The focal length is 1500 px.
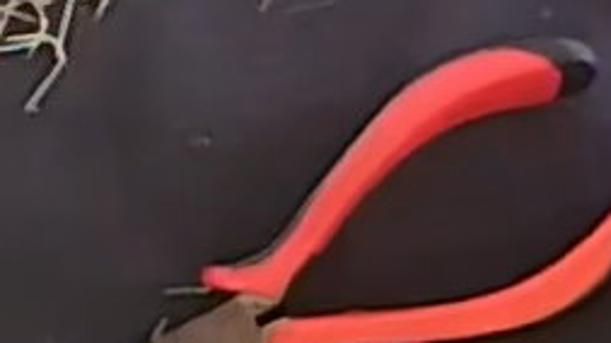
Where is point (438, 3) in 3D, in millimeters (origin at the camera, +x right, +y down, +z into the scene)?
(27, -34, 301)

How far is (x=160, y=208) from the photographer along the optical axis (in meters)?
0.293

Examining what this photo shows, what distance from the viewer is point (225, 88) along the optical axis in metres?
0.295

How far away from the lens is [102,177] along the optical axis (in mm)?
293

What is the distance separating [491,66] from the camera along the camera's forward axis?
0.284m

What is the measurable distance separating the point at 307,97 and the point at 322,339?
0.048 m

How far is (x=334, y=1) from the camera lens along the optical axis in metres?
0.299

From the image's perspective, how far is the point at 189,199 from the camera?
0.963 ft

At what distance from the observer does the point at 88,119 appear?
0.294 meters

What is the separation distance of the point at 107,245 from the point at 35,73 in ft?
0.121

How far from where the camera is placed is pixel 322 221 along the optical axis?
28.2 cm

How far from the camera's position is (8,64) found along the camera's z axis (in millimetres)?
294

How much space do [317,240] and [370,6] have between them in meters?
0.050

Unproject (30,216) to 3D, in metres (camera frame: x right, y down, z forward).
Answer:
(-0.054, 0.009, 0.293)

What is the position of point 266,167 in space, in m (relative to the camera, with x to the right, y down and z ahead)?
(-0.008, -0.001, 0.295)
